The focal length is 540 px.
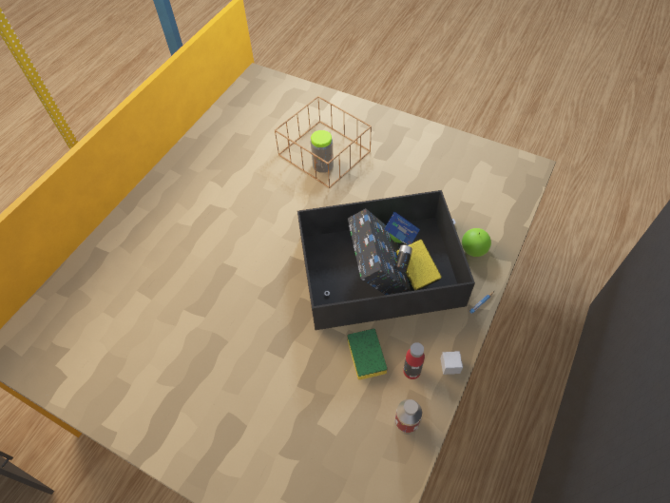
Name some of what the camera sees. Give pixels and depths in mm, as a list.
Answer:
- sponge (421,267): 1389 mm
- box (376,254): 1315 mm
- block (451,362): 1285 mm
- card (402,229): 1417 mm

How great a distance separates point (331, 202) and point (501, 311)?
3.083 ft

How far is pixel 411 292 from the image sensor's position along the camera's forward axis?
1303 mm

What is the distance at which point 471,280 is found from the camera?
1319mm

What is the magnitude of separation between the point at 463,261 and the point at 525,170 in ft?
1.595

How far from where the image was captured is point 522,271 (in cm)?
225.0

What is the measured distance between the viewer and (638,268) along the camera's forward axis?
164.0 cm

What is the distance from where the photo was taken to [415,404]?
3.804 feet

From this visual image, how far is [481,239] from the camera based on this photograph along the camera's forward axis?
144.3cm

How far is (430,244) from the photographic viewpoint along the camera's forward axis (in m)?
1.520

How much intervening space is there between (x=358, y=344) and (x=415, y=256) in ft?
0.893

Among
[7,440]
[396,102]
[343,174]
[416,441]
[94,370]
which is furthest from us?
[396,102]

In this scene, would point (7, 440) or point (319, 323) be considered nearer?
point (319, 323)

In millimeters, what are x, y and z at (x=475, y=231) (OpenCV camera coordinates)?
(380, -54, 1458)

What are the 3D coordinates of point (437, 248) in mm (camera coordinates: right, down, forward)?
(288, -8, 1512)

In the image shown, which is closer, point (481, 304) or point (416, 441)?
point (416, 441)

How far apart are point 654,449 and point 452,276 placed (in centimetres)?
61.2

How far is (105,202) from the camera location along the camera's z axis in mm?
1586
